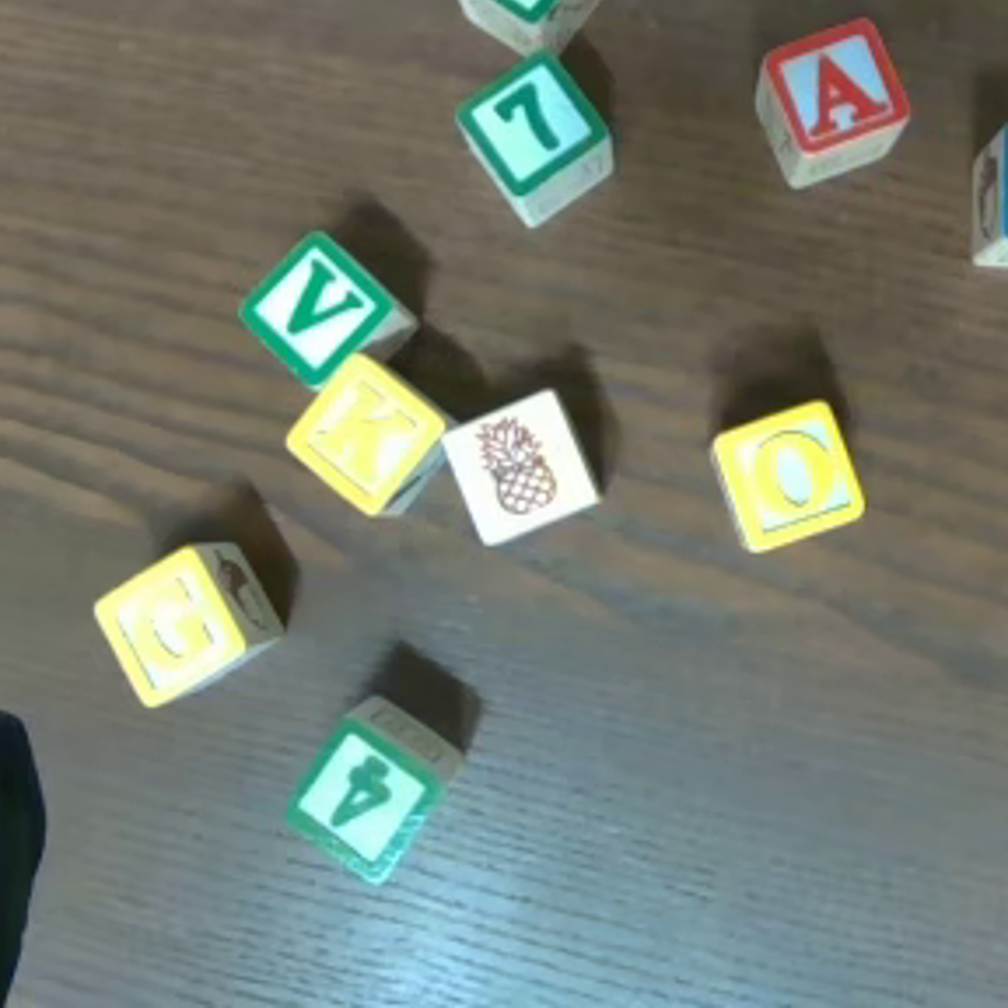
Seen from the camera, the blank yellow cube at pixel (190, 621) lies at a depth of 280mm.
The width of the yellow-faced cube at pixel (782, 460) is 30mm.
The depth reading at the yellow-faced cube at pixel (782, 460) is 275mm.
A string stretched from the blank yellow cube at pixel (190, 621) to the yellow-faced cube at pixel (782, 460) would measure 150mm.
